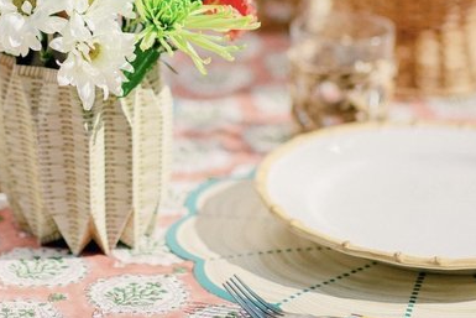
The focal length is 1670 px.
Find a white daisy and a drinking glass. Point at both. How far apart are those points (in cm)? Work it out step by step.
White daisy: pixel (17, 0), depth ≈ 100.8 cm
Drinking glass: pixel (340, 68), depth ≈ 131.0 cm
Offset across the image ≈ 21.4 cm
Depth offset = 131.0 − 100.8 = 30.2 cm
Distance = √(offset across the image² + depth offset²) = √(21.4² + 30.2²) = 37.0 cm
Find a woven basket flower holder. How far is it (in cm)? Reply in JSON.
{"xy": [79, 156], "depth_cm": 105.9}
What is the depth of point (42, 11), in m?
0.996
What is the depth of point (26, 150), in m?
1.079
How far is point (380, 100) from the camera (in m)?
1.296
